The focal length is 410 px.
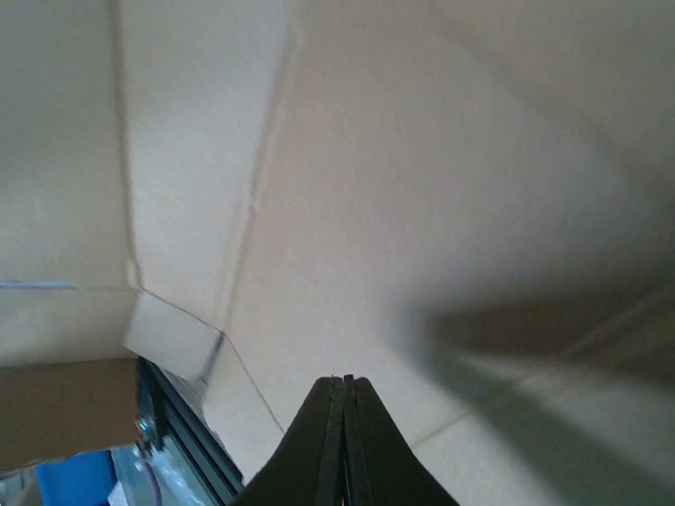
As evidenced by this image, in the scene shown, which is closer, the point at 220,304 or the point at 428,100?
the point at 428,100

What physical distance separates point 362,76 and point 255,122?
0.05m

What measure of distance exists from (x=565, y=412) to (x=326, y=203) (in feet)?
0.27

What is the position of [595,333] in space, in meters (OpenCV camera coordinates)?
(0.049, 0.015, 0.077)

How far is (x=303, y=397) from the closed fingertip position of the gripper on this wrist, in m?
0.07

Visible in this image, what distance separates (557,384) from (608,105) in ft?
0.18

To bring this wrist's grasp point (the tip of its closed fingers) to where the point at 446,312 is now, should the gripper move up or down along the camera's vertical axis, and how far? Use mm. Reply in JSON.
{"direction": "up", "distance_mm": 20}

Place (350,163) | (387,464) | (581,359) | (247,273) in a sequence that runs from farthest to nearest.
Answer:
(247,273)
(350,163)
(581,359)
(387,464)

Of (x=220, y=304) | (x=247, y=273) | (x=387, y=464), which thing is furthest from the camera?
(x=220, y=304)

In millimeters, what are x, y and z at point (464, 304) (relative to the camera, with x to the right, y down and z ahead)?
(30, 12, 95)

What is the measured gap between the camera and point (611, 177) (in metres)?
0.07

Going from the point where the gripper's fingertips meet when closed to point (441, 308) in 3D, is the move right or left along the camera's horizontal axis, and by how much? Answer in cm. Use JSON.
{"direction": "right", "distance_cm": 2.4}

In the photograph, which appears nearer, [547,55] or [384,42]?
[547,55]

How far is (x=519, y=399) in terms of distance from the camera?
0.09 metres

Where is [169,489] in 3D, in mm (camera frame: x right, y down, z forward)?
(-171, 243, 418)

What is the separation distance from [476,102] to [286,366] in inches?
4.80

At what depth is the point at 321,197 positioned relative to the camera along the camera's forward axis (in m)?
0.13

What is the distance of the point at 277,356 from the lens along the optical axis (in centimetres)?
16.9

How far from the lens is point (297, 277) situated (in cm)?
14.6

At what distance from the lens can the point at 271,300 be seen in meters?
0.17

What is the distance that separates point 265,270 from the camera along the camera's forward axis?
163 millimetres

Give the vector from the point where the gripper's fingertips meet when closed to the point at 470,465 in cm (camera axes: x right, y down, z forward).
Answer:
(3.3, 2.0, 1.0)

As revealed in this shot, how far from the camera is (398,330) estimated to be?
4.46 inches

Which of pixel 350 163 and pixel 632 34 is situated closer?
pixel 632 34

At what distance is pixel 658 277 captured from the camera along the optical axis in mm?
68

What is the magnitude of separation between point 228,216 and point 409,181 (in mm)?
95

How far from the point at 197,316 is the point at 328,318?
0.11 m
